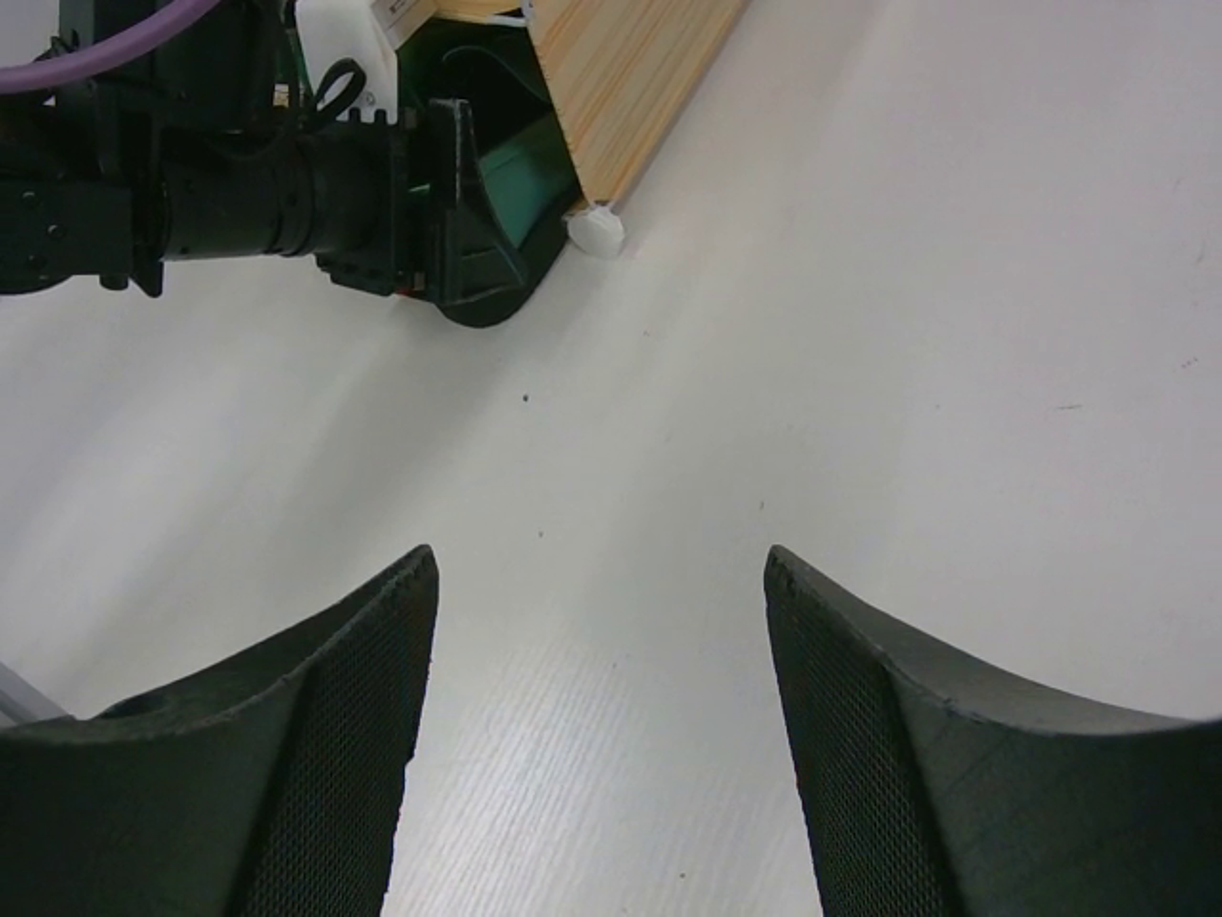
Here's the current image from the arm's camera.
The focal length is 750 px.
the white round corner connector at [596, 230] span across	35 mm
